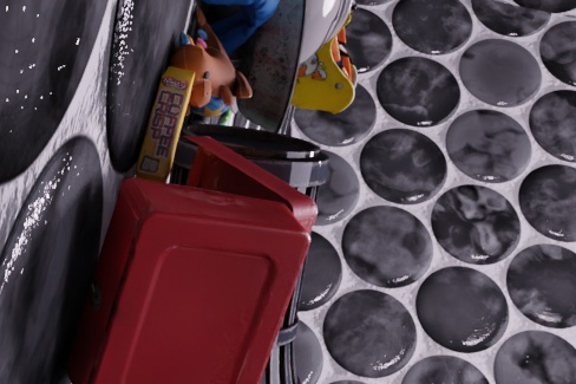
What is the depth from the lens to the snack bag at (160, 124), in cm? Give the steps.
Opposite edges: (181, 68), (150, 179)
Real span across the line of sight: about 8.7 cm
Span in pixels = sqrt((181 - 150)^2 + (179 - 68)^2) = 115 px
Focal length: about 1080 px
Distance from the camera = focal length * real span / span in pixels = 1080 * 8.7 / 115 = 81.7 cm
